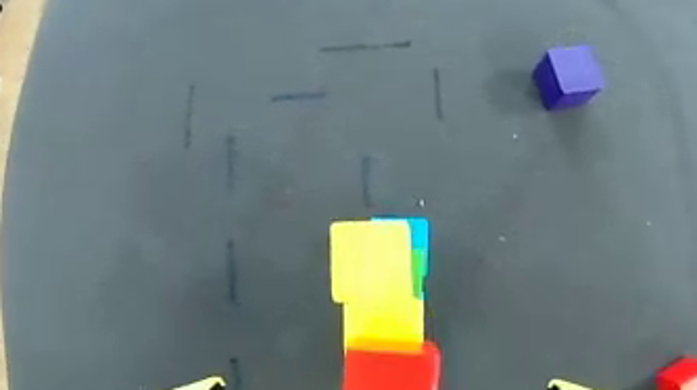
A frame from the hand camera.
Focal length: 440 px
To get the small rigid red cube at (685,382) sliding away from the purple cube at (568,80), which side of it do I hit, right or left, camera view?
Left.
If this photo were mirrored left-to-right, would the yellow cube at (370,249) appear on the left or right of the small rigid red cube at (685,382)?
Right.
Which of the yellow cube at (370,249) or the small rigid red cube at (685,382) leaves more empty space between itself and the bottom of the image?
The yellow cube.
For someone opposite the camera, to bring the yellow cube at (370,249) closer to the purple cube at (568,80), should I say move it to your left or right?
Left.
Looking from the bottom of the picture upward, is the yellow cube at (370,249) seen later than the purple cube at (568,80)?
No.
